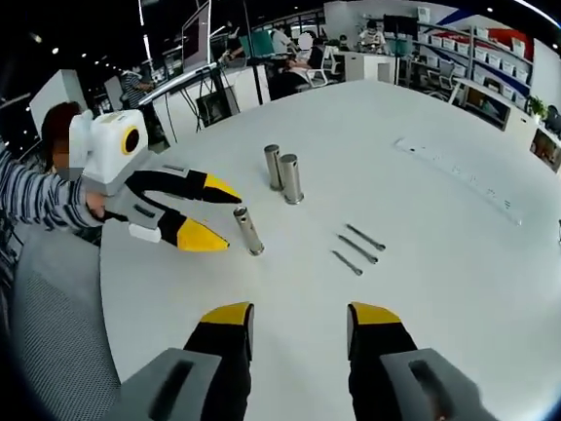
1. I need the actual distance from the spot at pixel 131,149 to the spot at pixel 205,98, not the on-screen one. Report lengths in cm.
239.8 cm
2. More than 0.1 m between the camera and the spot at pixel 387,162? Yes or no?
Yes
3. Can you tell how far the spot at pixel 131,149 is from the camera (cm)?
14.8 cm
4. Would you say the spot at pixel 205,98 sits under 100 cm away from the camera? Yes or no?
No
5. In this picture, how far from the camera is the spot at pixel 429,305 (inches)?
5.8 in
